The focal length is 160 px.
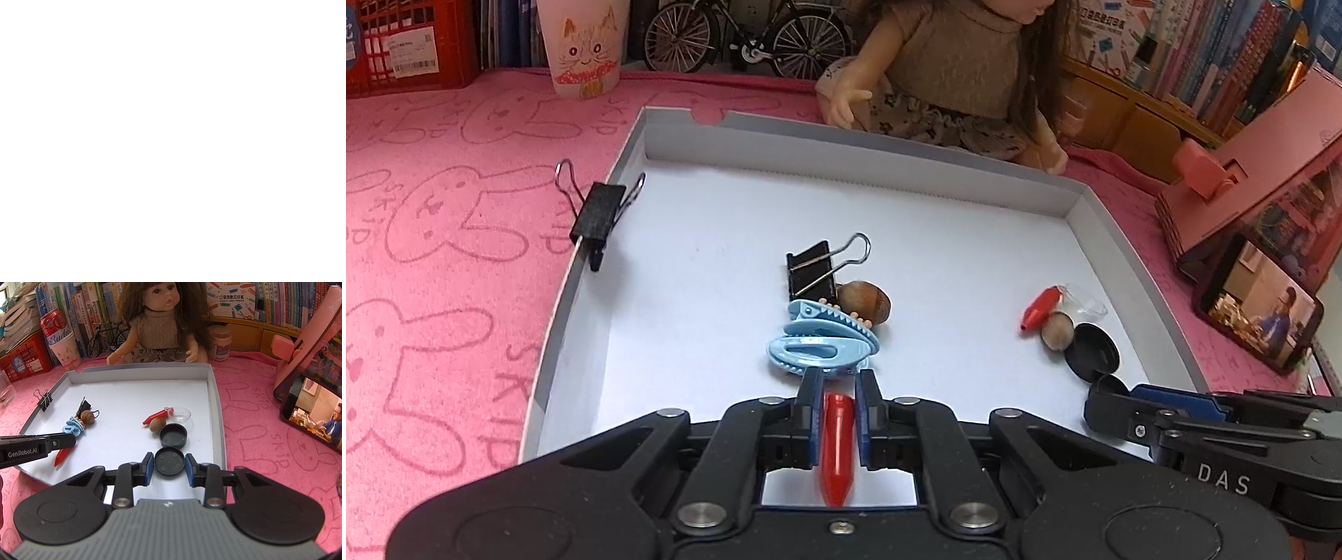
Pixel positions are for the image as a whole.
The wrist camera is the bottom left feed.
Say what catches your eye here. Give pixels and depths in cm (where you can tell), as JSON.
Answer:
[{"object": "doll", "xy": [162, 331], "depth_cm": 27.3}, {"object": "clear dome", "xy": [179, 413]}, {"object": "nut", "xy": [157, 423], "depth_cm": 19.9}, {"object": "phone", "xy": [314, 410]}, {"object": "black round lid", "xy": [169, 462], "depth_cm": 17.1}]

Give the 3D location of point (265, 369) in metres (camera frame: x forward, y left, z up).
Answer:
(0.300, -0.218, 0.110)

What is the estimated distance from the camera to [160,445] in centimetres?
19.3

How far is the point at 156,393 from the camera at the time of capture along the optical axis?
25.7 centimetres

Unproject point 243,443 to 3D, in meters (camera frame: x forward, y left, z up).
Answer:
(0.186, -0.095, -0.032)

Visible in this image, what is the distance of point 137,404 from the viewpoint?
0.801 ft

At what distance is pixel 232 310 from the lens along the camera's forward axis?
284 mm

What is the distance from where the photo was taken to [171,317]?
0.837 ft

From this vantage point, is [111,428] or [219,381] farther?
[219,381]

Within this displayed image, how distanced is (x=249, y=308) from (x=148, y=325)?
9.42 inches

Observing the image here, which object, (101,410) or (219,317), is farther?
(219,317)

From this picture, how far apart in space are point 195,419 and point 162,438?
55mm

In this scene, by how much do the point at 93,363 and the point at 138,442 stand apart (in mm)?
299

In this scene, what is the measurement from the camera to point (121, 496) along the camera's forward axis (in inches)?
2.38

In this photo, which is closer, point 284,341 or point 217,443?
point 217,443

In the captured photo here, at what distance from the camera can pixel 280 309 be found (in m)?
0.253

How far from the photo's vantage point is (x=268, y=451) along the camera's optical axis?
173 millimetres

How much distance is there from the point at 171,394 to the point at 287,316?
1.281 feet
